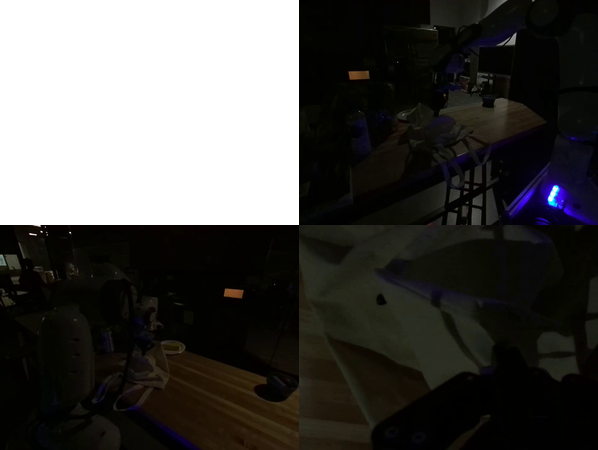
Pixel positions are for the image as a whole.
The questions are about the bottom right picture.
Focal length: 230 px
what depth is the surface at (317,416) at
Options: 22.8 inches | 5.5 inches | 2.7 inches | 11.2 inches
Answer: 11.2 inches
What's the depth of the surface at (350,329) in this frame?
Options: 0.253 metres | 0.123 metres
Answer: 0.253 metres
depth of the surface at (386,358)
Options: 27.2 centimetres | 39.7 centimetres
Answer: 27.2 centimetres
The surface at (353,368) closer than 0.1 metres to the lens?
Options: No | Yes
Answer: No
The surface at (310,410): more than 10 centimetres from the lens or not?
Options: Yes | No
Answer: Yes
